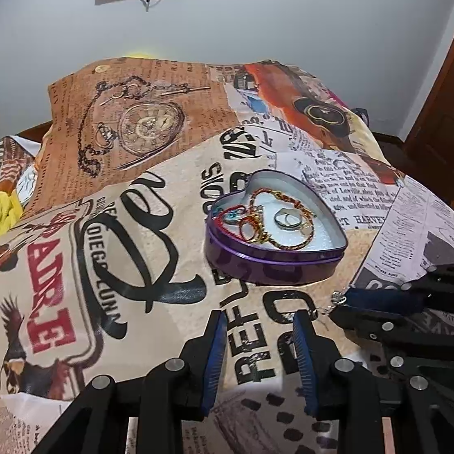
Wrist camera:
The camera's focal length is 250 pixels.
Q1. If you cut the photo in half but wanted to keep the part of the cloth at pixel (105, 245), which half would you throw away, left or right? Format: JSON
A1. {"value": "right"}

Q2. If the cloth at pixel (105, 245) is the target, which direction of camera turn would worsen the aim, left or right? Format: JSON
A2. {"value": "right"}

